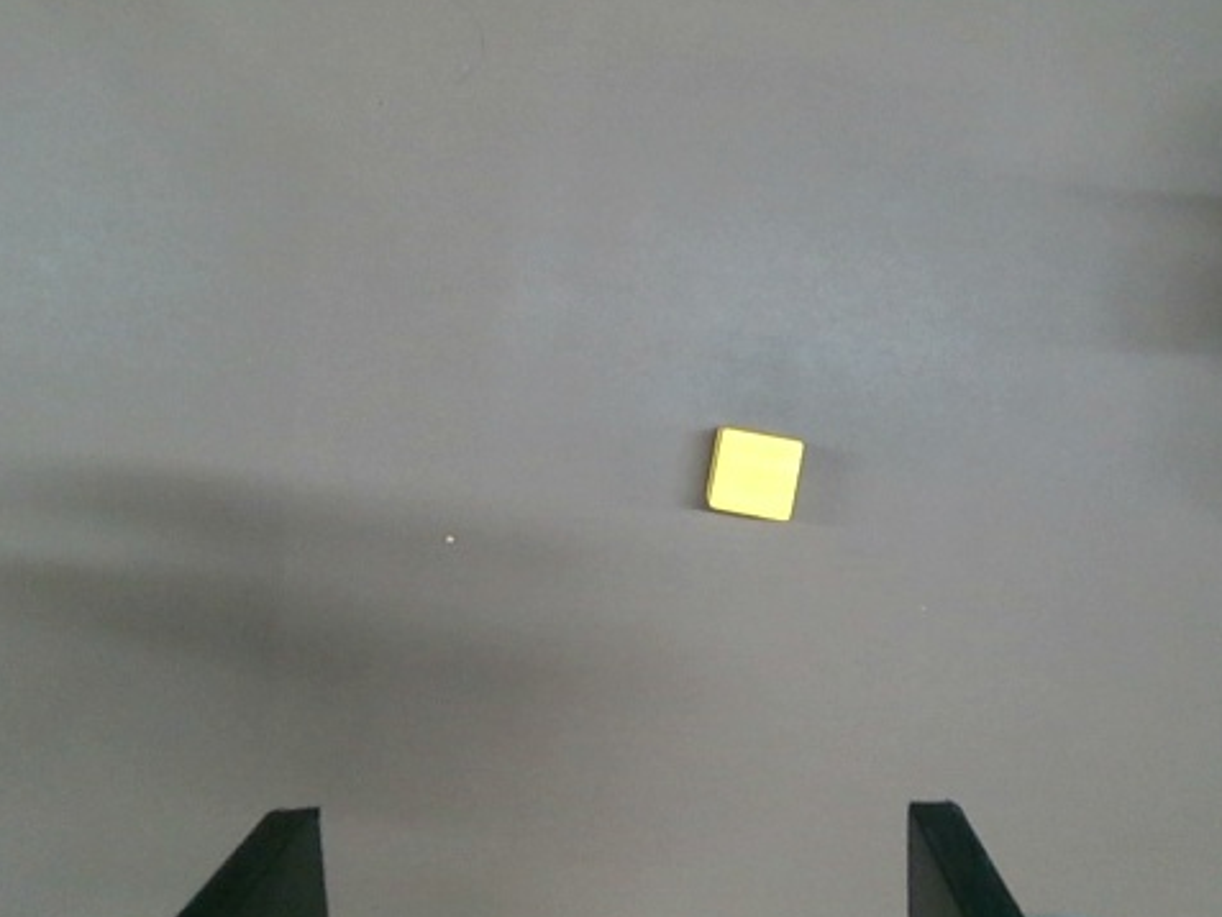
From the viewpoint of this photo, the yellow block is 60 centimetres away.
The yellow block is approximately 5 centimetres in width.
